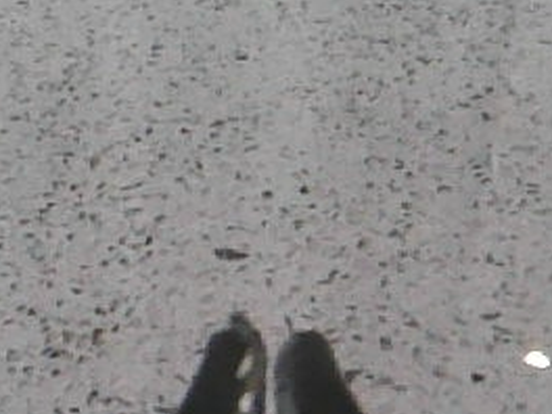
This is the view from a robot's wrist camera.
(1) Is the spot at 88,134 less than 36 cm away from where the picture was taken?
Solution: yes
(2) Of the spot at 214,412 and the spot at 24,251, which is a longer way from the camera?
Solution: the spot at 24,251
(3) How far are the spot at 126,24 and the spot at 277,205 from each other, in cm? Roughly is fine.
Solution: about 8 cm
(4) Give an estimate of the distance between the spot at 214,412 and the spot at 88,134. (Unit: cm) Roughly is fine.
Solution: about 13 cm
